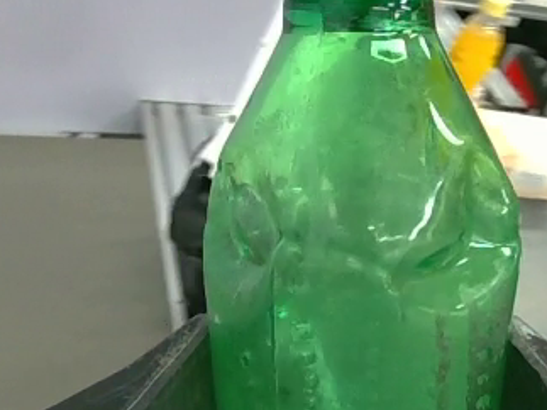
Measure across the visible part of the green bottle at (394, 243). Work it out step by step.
Real size ≈ 5.7 cm
Edge pixels: (205, 243), (519, 243)
Size in pixels = 519 - 205 = 314 px
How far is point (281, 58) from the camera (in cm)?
11.4
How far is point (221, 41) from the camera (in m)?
0.77
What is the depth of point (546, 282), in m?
0.76
